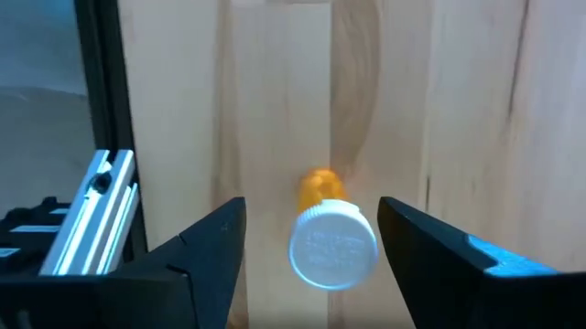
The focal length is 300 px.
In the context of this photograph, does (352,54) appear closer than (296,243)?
No

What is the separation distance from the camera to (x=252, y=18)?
0.421ft

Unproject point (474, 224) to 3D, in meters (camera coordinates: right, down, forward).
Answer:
(0.086, 0.028, 0.140)

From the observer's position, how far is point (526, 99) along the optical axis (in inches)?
5.00

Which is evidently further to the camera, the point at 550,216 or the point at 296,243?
the point at 550,216

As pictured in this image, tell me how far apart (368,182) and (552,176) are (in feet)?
0.268

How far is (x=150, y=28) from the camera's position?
0.433 feet

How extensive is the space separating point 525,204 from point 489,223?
0.018 m

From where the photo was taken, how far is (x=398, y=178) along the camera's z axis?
0.452 ft

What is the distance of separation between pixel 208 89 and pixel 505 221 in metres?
0.150

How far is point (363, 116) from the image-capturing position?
13.3 cm

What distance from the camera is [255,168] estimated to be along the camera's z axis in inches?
5.57

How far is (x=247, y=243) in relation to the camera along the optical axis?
5.87 inches

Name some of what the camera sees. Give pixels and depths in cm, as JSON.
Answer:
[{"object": "white cap", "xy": [334, 247], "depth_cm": 8.3}]

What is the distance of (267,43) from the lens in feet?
0.426

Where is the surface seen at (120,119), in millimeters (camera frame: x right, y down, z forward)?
(-81, -22, 141)

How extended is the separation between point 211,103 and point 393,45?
8.4cm

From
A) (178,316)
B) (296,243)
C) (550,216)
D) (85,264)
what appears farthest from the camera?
(550,216)
